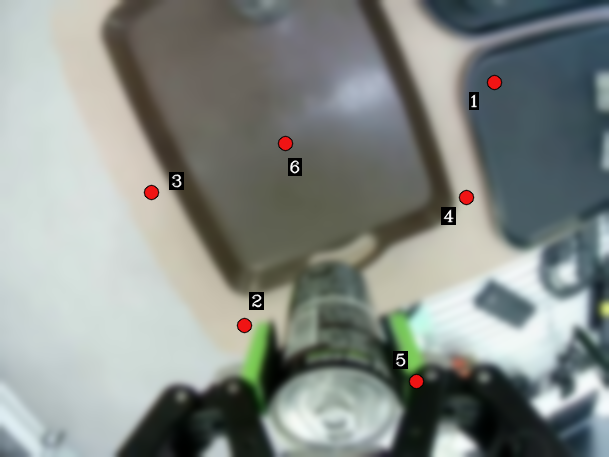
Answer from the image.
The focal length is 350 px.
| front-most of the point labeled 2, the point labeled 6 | point labeled 6 |
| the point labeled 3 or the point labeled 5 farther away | point labeled 3 |
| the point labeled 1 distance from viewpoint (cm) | 33.7 |
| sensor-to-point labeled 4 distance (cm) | 39.2 |
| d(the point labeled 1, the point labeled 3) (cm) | 42.6 |
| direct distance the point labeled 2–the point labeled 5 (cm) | 36.8 |
